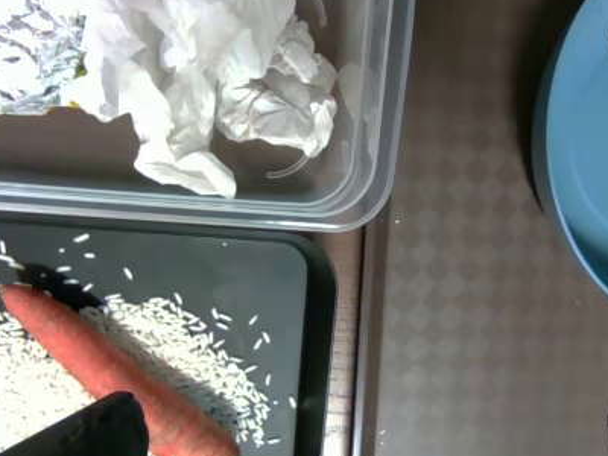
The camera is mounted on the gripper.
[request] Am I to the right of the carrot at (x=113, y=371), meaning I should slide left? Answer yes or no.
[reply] Yes
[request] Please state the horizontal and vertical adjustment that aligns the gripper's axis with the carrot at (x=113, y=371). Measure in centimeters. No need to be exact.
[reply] The sideways and vertical offset from the gripper's axis to the carrot at (x=113, y=371) is 12 centimeters to the left and 8 centimeters down.
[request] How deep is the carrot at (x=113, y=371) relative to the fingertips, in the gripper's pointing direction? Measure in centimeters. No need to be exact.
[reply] Along the gripper's pointing direction, the carrot at (x=113, y=371) lies ahead of the fingertips by 10 centimeters.
